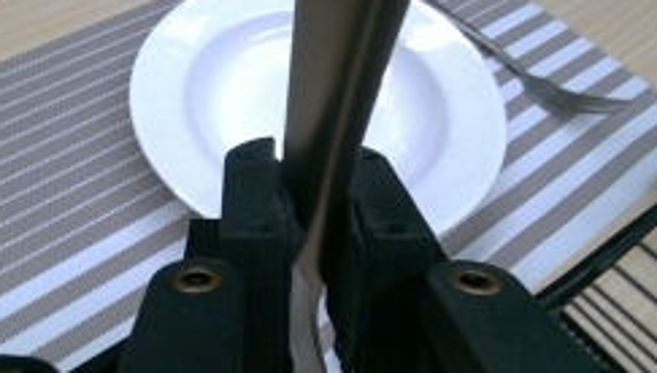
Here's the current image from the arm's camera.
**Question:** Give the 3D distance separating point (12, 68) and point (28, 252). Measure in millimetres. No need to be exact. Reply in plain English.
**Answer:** They're about 135 millimetres apart.

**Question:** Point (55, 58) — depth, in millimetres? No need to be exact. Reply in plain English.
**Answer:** Depth: 359 millimetres.

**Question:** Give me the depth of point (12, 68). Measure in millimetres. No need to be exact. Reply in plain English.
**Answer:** 349 millimetres, roughly.

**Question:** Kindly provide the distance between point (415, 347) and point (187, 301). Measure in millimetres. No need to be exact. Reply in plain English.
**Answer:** It's about 34 millimetres.

